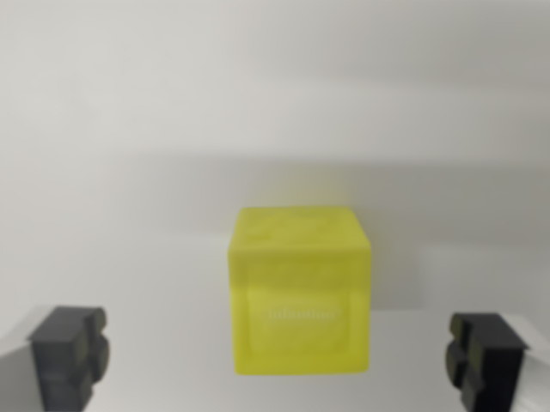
What would you say the width of the yellow cube is?
A: 2.1 inches
B: 1.1 inches
Answer: A: 2.1 inches
Find the distance between the yellow cube and the camera.
A: 6.4 inches
B: 9.3 inches
Answer: A: 6.4 inches
